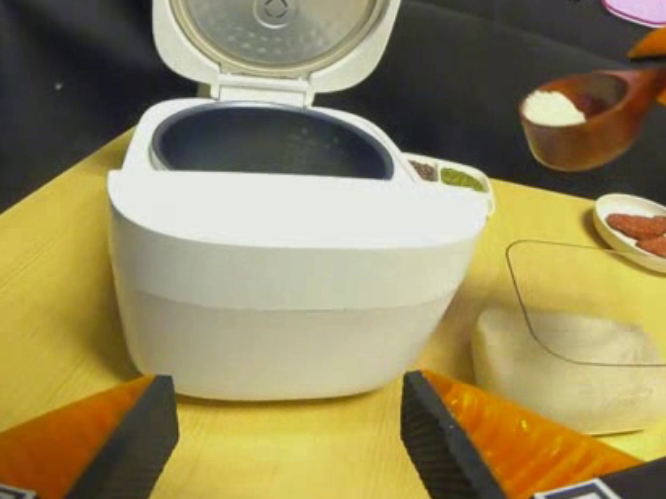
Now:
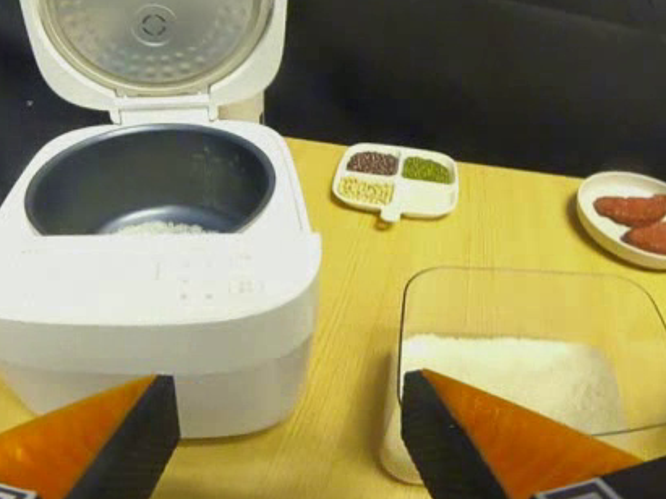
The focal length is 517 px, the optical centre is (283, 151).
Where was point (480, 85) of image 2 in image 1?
[508, 108]
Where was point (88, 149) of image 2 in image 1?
[199, 115]
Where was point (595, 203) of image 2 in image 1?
[608, 218]
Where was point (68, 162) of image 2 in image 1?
[183, 124]
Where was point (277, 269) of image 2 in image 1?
[458, 209]
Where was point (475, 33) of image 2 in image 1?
[510, 61]
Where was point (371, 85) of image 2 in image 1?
[410, 99]
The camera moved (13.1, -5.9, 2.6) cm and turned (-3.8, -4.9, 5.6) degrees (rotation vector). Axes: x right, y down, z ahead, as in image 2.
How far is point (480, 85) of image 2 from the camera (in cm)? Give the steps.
Same point in image 1: (508, 108)
Lens distortion: too large to triangulate
Estimated depth ≈ 72.0 cm
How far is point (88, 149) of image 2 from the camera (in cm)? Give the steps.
Same point in image 1: (199, 115)
Lens distortion: too large to triangulate
Estimated depth ≈ 44.8 cm
